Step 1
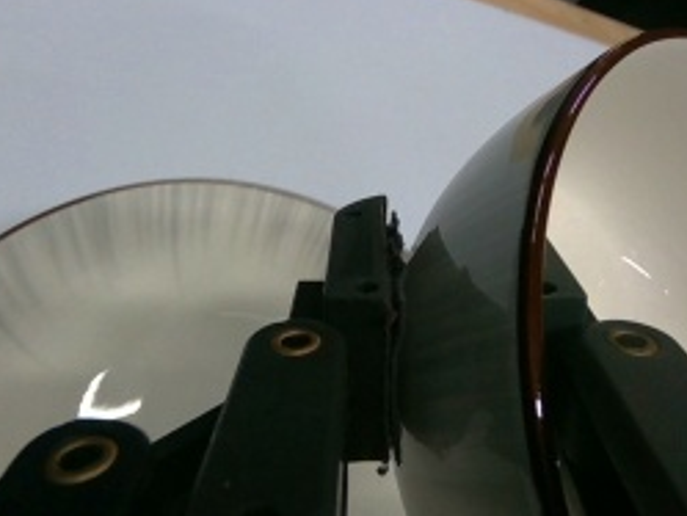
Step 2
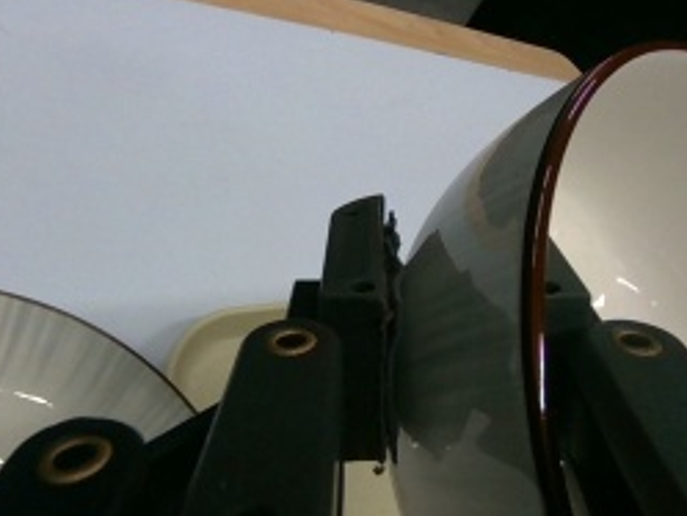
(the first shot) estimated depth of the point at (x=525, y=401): 6.8 cm.
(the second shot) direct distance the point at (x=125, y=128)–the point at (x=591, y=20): 127.9 cm.
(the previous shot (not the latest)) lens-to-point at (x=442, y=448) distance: 8.0 cm.
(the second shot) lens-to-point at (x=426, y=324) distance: 8.9 cm.
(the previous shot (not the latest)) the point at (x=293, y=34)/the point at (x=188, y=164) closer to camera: The point at (x=188, y=164).
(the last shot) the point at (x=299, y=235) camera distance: 29.8 cm.
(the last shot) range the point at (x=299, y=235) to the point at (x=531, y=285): 22.8 cm.
